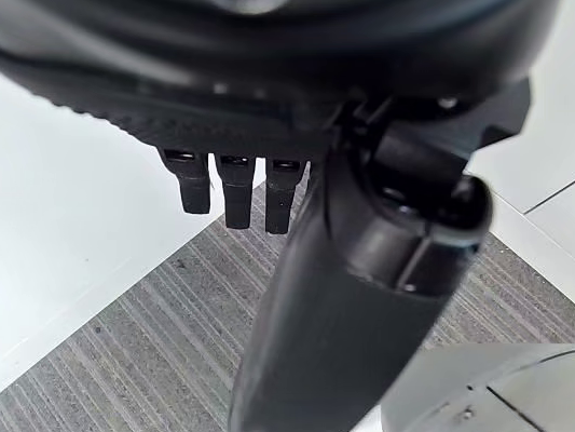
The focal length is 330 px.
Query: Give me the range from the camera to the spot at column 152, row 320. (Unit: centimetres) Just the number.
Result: 64.2
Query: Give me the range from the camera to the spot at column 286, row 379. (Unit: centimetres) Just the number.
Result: 7.9
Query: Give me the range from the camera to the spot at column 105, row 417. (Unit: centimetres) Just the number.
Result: 57.7
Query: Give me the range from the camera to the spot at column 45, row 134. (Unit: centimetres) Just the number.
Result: 33.3
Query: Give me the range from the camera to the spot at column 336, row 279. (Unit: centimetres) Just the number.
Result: 5.9
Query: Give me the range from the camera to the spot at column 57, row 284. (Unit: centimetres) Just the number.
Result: 50.1
